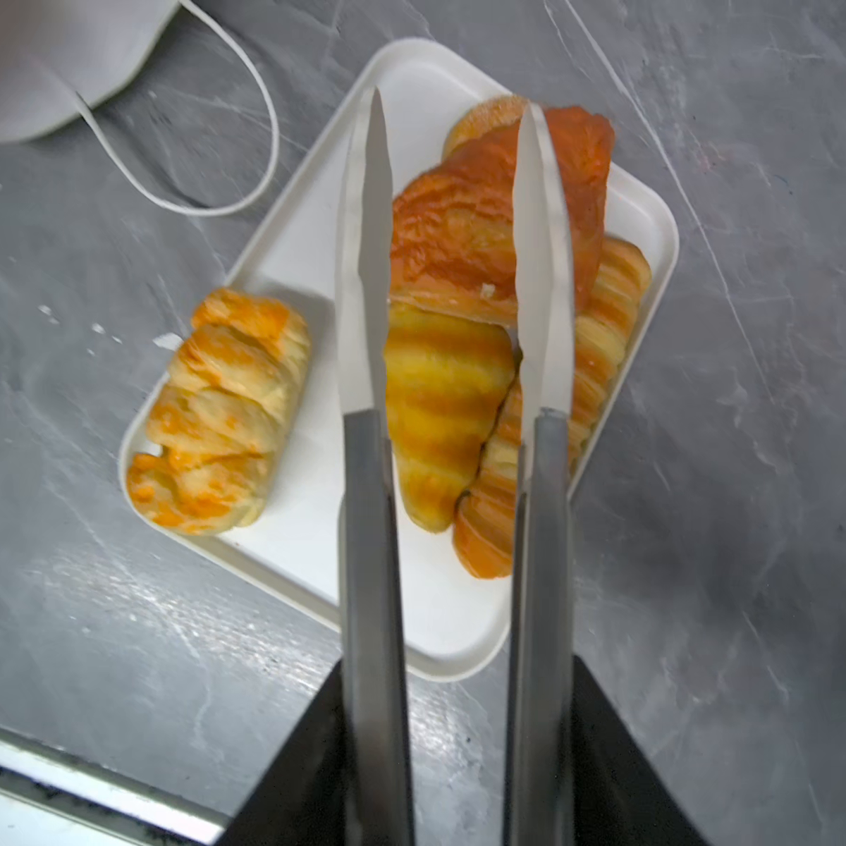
In an unaltered print of this photo, which half, right or left, should you tell a friend to check for the ridged loaf at (605, 330)?
=> Right
Suppose another picture is butted against this photo's right edge. Is the ridged loaf at (605, 330) nearer that shared border than the opposite edge?
=> Yes
Counting pixel rows from the top of the image, which of the orange-brown croissant at (480, 219) or the yellow croissant at (445, 395) has the higher row index?
=> The yellow croissant
